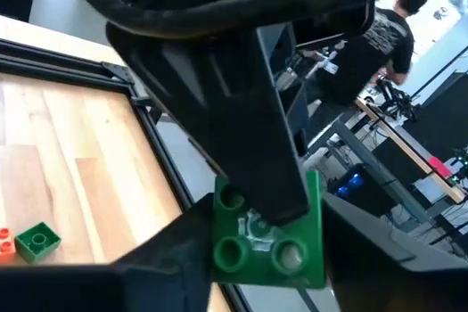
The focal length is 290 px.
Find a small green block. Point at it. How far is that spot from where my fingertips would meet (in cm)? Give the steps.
Where the fingertips would meet: pixel (263, 210), depth ~ 10.9 cm
Small green block: pixel (37, 241), depth ~ 32.7 cm
Forward = object depth - fingertip depth = 32.7 - 10.9 = 21.8 cm
Right of the fingertips ~ -23.6 cm
Down from the fingertips ~ 7.3 cm
Total distance = sqrt(forward**2 + right**2 + down**2) = sqrt(21.8**2 + (-23.6)**2 + 7.3**2) = 32.9 cm
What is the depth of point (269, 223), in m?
0.08
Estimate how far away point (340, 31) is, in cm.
15.0
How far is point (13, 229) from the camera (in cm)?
33.3
